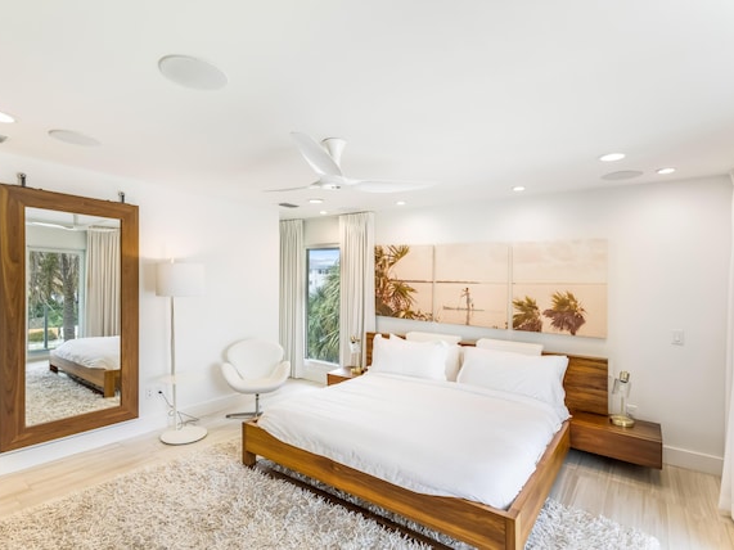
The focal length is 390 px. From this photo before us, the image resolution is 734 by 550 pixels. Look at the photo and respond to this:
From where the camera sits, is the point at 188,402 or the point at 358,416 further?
the point at 188,402

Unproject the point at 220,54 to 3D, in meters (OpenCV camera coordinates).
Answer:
(-0.60, -0.90, 1.54)

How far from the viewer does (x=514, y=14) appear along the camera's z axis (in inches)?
52.3

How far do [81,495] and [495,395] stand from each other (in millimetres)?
3299

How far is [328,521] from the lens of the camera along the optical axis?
8.05 ft

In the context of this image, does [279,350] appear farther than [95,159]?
Yes

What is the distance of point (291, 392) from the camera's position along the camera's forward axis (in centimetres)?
522

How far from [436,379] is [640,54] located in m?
3.05

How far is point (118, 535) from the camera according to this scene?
7.39ft

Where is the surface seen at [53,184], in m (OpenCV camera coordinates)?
(-2.62, -0.75, 3.10)

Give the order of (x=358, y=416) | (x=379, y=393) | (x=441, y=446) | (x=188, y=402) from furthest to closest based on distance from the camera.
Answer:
(x=188, y=402), (x=379, y=393), (x=358, y=416), (x=441, y=446)

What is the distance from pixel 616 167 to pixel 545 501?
257 cm

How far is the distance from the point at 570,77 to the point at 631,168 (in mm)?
1855

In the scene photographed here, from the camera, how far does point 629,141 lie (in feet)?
8.40

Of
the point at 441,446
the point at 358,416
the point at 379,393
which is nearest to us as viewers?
the point at 441,446

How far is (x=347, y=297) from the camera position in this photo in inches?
212

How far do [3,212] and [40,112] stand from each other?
4.03ft

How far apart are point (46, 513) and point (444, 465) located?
8.44 feet

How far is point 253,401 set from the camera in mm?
4747

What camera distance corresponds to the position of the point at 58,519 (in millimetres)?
2362

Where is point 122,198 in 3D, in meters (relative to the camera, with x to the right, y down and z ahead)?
(-2.31, -0.72, 3.53)

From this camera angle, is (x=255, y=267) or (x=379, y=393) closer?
(x=379, y=393)

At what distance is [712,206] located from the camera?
3.37m
